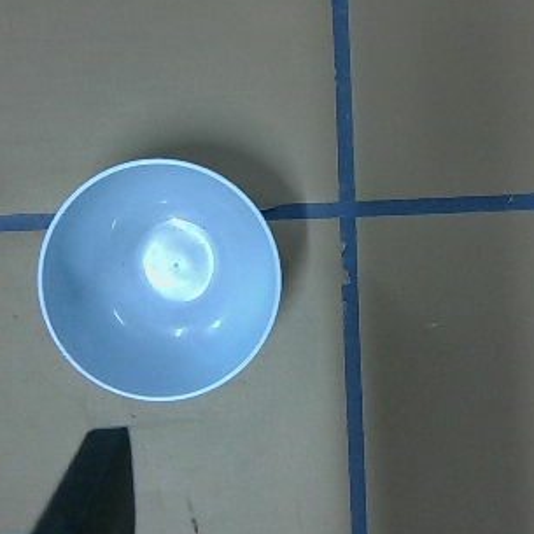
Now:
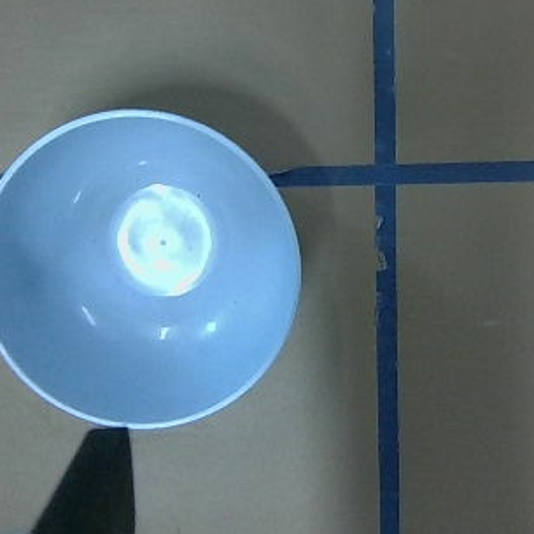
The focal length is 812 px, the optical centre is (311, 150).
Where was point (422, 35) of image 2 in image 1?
[373, 102]
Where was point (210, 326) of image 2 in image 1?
[213, 326]
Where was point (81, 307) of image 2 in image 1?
[114, 314]
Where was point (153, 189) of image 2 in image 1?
[168, 223]
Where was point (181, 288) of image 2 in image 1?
[190, 298]
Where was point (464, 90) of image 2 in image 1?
[406, 143]
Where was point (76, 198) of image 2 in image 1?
[110, 230]
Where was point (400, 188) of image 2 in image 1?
[359, 219]
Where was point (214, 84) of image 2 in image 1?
[215, 142]
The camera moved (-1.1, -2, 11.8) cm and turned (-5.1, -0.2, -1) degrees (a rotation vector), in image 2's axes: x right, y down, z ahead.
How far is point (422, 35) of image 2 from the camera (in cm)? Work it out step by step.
Match in image 1: (373, 102)
Lens distortion: small
Corrected for the turn = (373, 102) rotated by (5.1, 0.2, 1) degrees = (378, 30)
Parallax in x = 378 - 422 = -44 px
Pixels from centre = 378 - 311 = 67 px
Depth = (focal length × move right - pixels from centre × move ahead) / parallax = (812 × (-1.1) - 67 × 11.8) / (-44) = (-893.2 - 790.6) / (-44) = -1683.8 / (-44) = 38.3 cm
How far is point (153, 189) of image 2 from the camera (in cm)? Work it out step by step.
Match in image 1: (168, 223)
Lens distortion: small
Corrected for the turn = (168, 223) rotated by (5.1, 0.2, 1) degrees = (171, 148)
Parallax in y = 148 - 189 = -41 px
Pixels from centre = 148 - 150 = -2 px
Depth = (focal length × move down - pixels from centre × move ahead) / parallax = (812 × (-2) - (-2) × 11.8) / (-41) = (-1624 - (-23.6)) / (-41) = -1600.4 / (-41) = 39.0 cm
